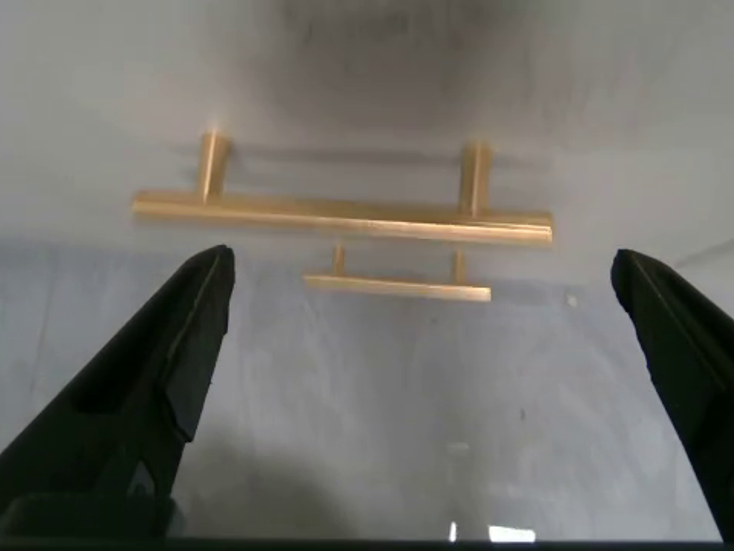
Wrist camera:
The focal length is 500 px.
Pixel (228, 467) appears at a camera distance of 61.5 cm.
Between pixel (453, 475) and pixel (78, 357), the one that comes first in depth is pixel (453, 475).
Taking depth into account, pixel (387, 530) and pixel (228, 467) are 20.3 cm apart.
The camera sees pixel (269, 527) at a depth of 60.0 cm.
The depth of pixel (393, 332) is 61.5 cm.
